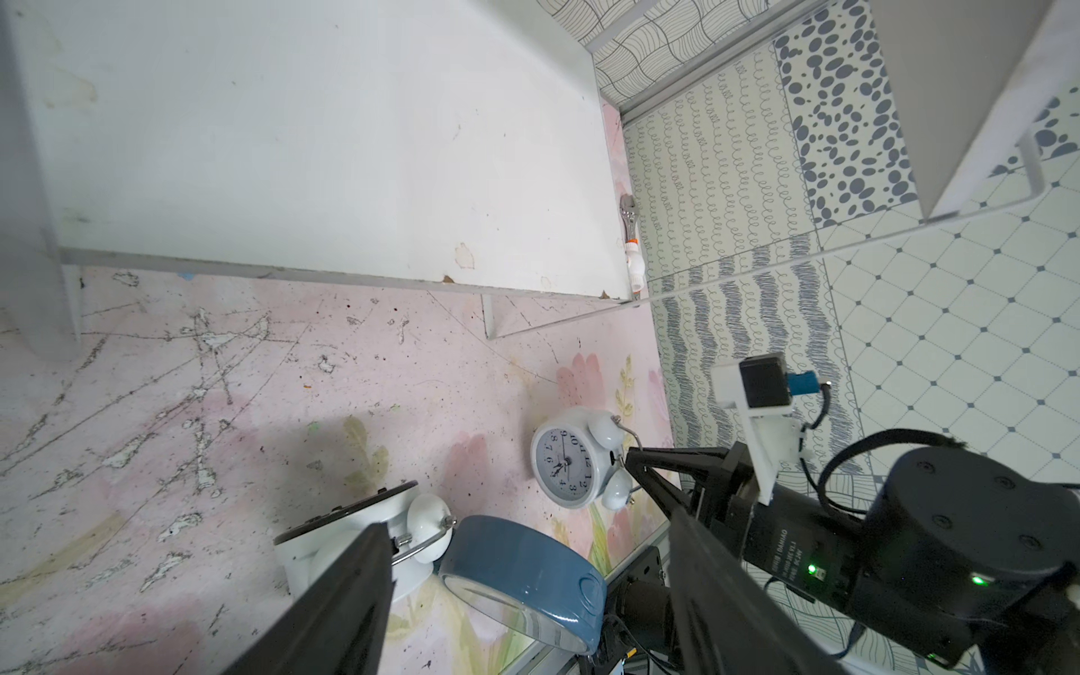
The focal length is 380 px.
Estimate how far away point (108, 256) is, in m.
0.093
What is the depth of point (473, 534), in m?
0.269
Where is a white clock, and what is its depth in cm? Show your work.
Position in the image: (579, 469)
Opposite edges: (532, 466), (620, 455)
Apparent size = √((620 − 532)² + (466 − 455)²) = 89 px
Real size ≈ 9.1 cm
Depth = focal length × real size / apparent size = 380 × 9.1 / 89 = 38.9 cm
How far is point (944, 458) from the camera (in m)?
0.197
